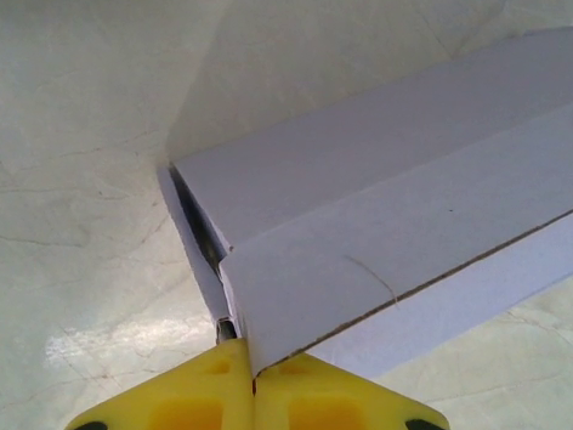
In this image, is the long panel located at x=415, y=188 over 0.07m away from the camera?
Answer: yes
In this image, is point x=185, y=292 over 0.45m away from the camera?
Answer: no
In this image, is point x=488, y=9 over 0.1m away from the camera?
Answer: yes
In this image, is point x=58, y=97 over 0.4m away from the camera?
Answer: no
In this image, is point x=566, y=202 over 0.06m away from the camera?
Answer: yes
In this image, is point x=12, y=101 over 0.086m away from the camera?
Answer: yes
